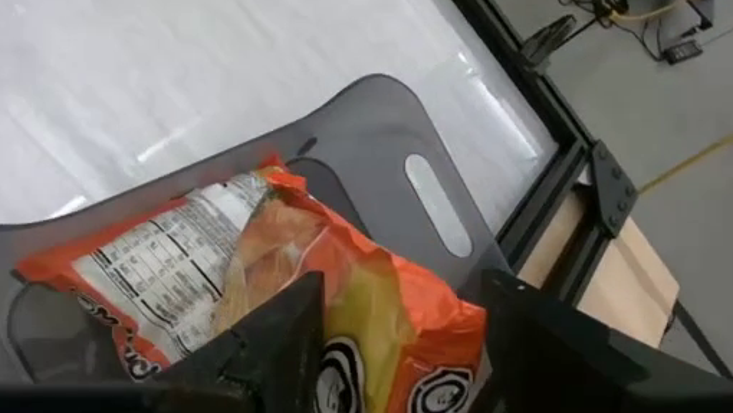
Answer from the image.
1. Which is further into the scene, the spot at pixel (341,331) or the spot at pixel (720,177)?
spot at pixel (720,177)
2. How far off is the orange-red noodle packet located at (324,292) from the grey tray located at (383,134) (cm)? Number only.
22.2
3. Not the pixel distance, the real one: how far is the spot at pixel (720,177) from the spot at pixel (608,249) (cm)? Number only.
285.8
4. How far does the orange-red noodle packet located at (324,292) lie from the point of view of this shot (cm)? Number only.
9.6
